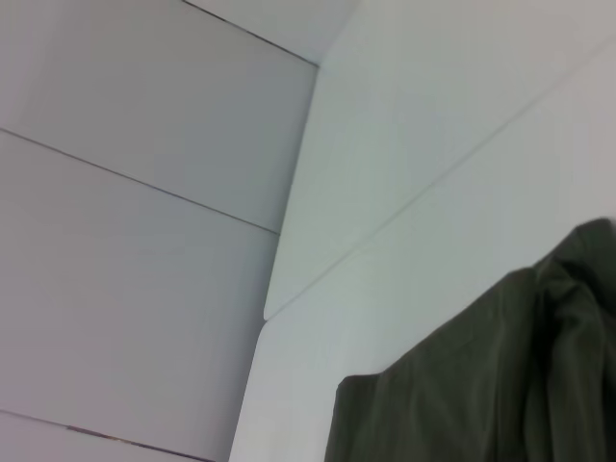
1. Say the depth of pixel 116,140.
97.6 cm.
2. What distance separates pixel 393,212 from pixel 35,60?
69.8 cm.
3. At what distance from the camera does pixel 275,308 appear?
87.9 cm.
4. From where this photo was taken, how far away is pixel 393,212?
59.5 cm.
